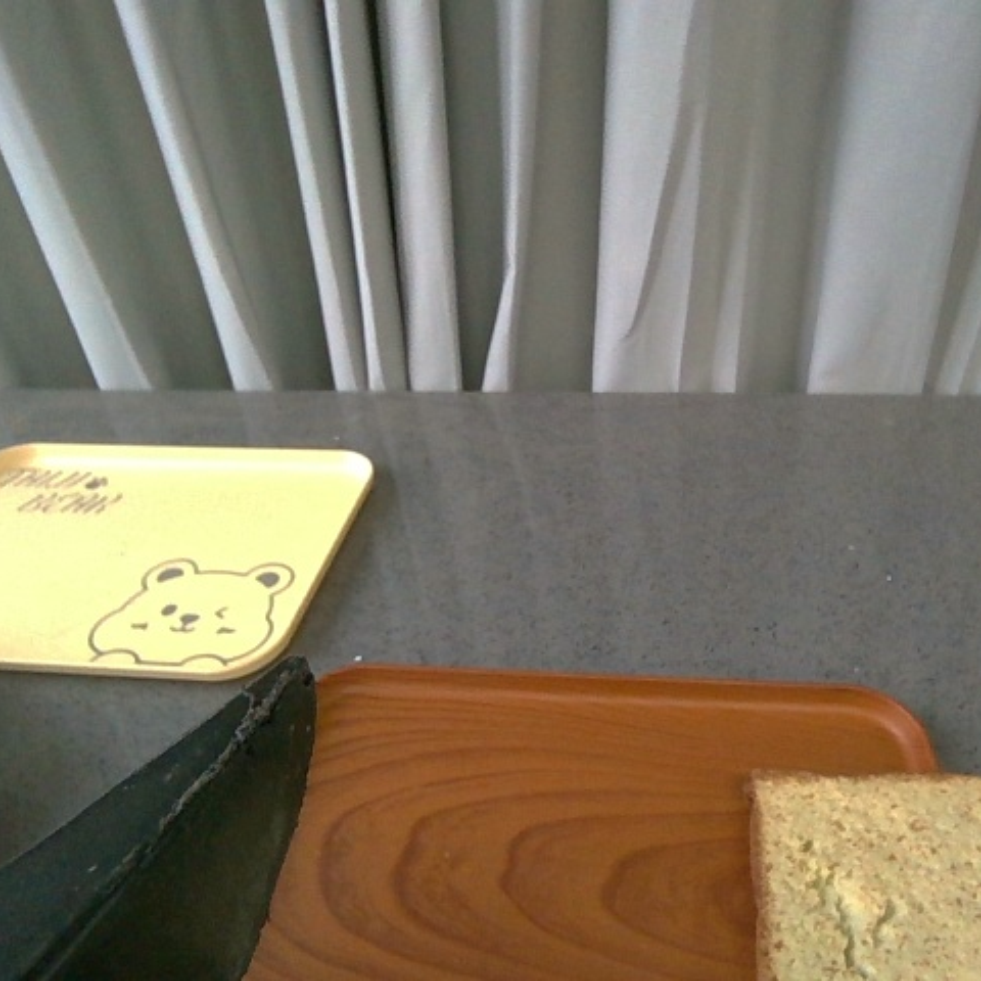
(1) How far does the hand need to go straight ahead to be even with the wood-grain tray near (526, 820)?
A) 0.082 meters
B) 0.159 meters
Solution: B) 0.159 meters
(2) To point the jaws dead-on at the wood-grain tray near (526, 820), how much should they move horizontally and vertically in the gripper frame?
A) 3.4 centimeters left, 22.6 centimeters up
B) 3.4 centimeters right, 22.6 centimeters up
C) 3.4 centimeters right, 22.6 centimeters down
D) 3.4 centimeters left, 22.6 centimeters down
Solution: D) 3.4 centimeters left, 22.6 centimeters down
